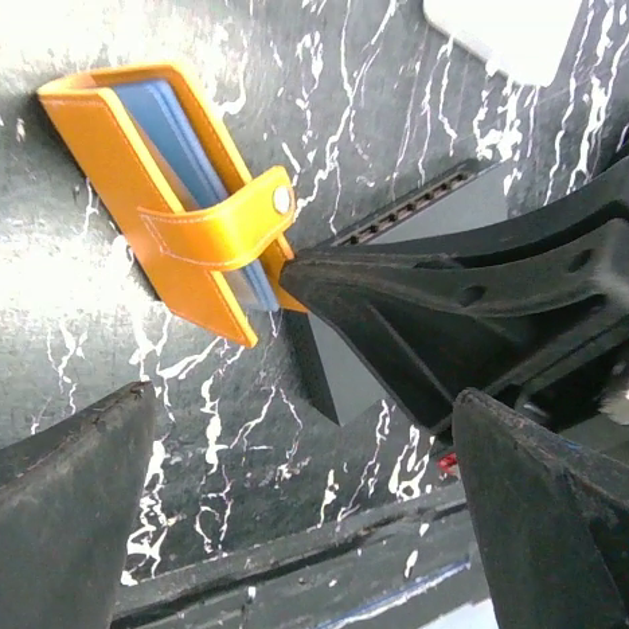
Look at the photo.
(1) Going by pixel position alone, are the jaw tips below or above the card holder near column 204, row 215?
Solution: below
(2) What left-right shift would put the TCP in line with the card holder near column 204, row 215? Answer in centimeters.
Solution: left 3.0 cm
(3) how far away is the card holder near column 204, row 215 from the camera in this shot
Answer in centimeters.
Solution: approx. 18.0 cm
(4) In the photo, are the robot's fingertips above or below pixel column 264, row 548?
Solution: above
